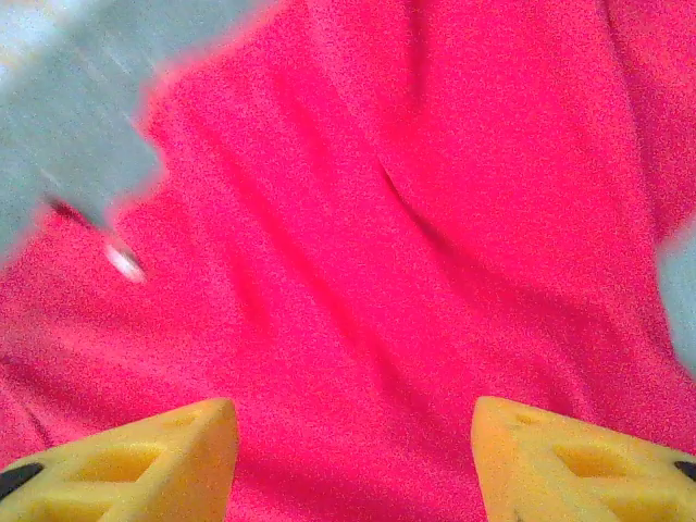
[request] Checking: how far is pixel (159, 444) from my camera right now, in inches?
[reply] 2.8in
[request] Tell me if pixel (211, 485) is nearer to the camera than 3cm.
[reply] no
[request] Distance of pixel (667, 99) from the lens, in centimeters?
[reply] 14.1cm
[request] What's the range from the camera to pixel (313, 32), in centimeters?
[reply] 20.8cm
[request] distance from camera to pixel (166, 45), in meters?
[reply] 0.257m
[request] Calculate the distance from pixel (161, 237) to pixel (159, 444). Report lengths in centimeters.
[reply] 21.2cm
